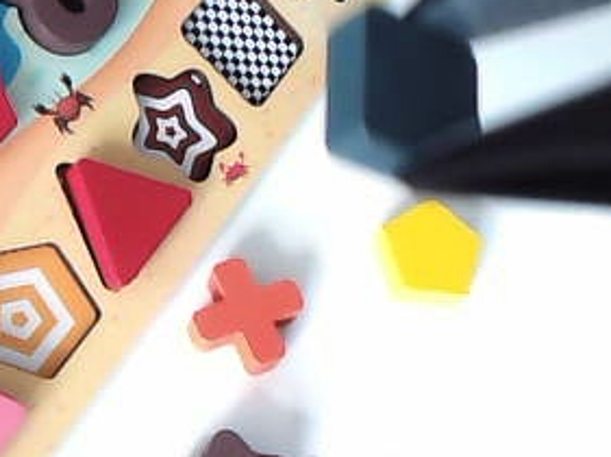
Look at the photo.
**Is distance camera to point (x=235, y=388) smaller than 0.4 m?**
yes

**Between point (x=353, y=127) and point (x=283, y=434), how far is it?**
0.148 m

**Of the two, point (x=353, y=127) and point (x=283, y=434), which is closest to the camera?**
point (x=353, y=127)

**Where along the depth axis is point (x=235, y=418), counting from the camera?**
0.309 m

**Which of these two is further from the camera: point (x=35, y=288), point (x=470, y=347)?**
point (x=470, y=347)

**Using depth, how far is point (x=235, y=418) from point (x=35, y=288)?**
0.073 m

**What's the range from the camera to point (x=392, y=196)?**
0.362 m

